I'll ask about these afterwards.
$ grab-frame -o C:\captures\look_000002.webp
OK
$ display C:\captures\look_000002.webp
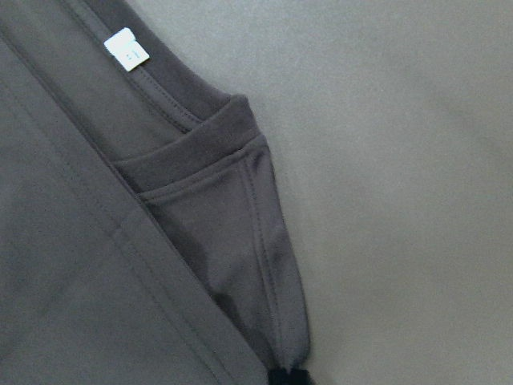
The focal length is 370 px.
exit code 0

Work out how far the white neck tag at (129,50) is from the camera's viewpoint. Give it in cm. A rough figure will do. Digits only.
17
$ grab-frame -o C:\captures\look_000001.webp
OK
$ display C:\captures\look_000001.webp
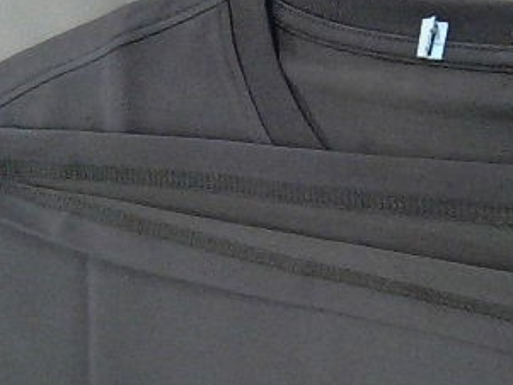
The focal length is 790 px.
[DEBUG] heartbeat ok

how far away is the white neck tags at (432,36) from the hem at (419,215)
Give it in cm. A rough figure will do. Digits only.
6
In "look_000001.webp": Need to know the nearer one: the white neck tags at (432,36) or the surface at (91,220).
white neck tags at (432,36)
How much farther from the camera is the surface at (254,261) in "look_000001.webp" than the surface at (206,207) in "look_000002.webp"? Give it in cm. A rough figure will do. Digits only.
15
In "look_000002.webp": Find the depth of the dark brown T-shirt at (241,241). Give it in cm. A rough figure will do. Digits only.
16
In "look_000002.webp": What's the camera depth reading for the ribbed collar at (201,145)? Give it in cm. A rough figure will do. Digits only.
16
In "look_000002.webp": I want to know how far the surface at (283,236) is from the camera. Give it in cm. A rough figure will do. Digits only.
16
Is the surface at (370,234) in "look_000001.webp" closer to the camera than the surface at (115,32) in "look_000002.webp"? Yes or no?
no
